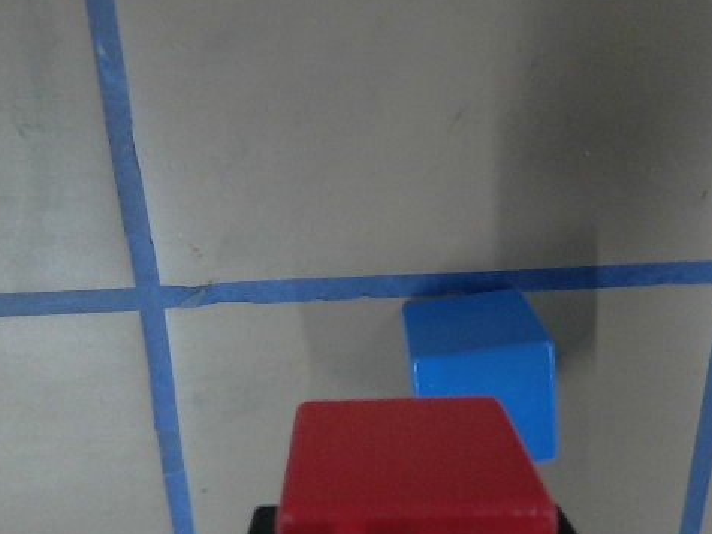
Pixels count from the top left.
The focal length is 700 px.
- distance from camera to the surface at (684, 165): 26.7 cm
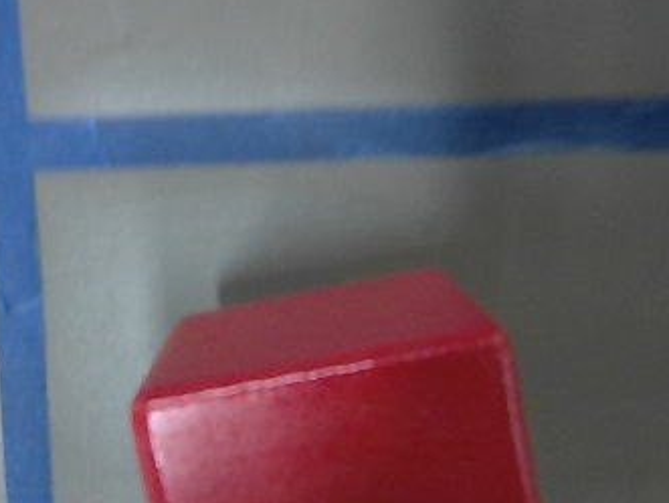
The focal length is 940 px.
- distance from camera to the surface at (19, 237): 18.6 cm
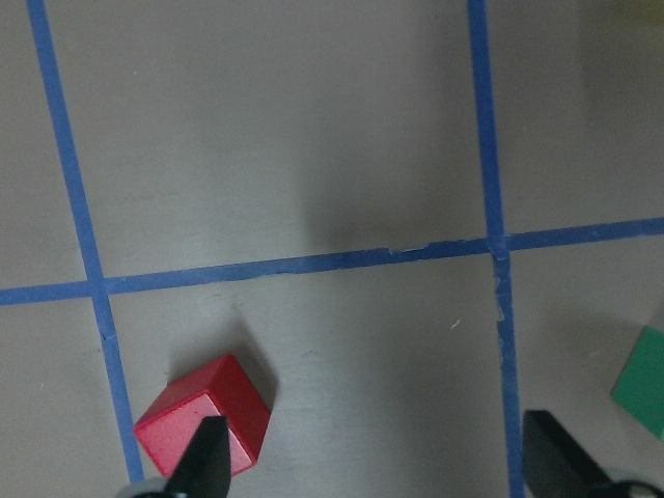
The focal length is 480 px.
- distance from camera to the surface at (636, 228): 27.5 cm
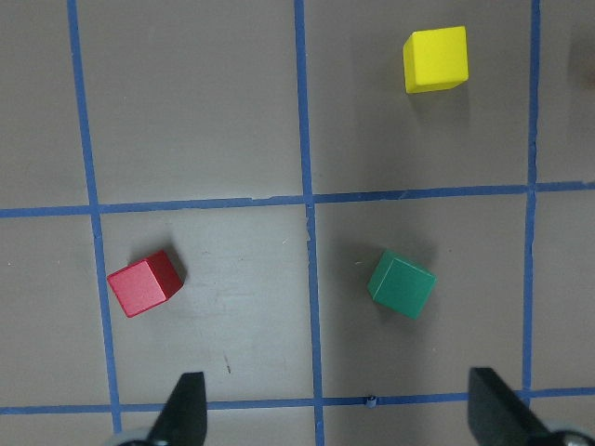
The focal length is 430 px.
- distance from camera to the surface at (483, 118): 45.9 cm
